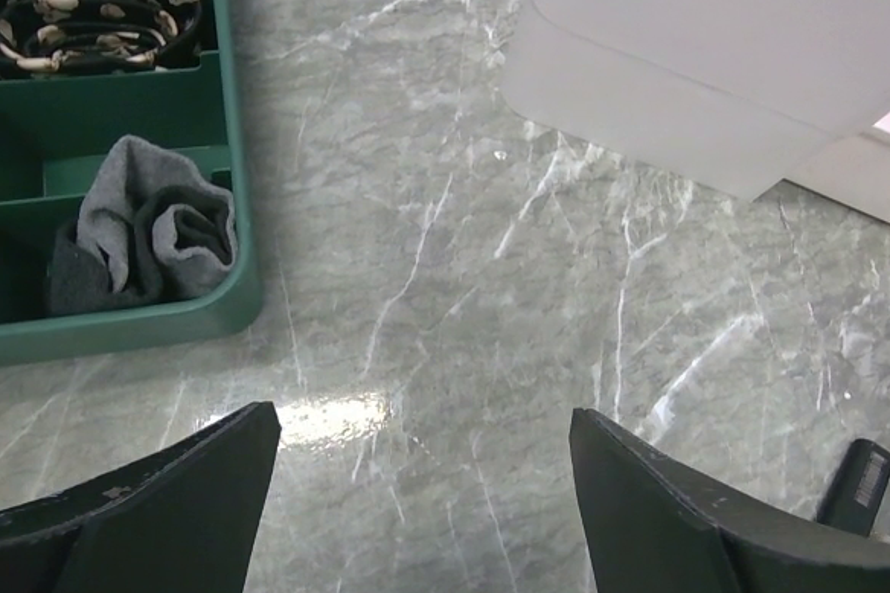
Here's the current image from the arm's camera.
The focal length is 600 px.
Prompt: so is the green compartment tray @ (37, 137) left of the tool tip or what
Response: yes

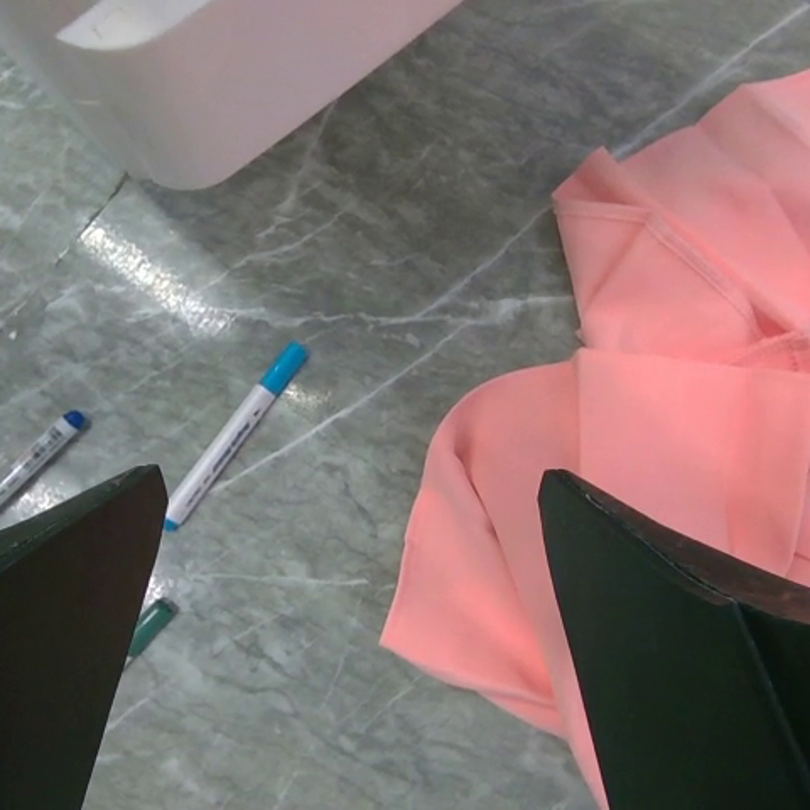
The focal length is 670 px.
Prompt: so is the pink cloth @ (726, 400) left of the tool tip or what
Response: no

